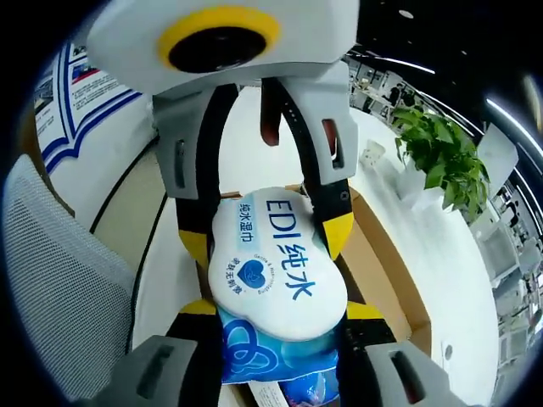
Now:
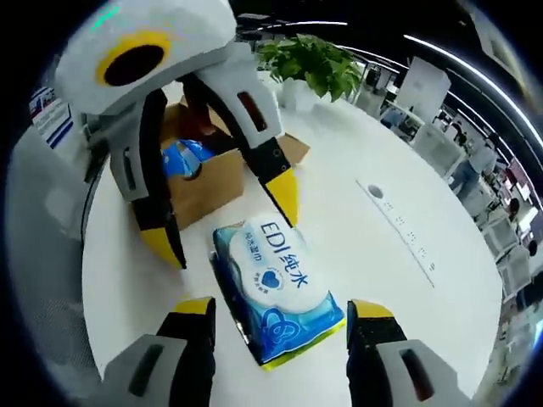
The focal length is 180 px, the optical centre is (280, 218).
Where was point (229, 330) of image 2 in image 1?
out of view
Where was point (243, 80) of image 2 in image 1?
moved
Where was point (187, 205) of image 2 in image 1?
out of view
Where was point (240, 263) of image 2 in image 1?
moved
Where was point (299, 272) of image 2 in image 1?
moved
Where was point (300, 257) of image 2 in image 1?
moved
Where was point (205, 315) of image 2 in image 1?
on the gripper
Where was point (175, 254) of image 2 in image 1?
moved
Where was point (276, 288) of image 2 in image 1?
moved
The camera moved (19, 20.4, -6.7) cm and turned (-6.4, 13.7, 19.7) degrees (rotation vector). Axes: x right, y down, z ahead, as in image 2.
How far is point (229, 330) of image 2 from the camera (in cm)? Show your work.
In image 1: out of view, so can't triangulate
Depth ≈ 16.6 cm
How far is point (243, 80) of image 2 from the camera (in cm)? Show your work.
In image 1: it moved, so can't triangulate
Depth ≈ 7.5 cm
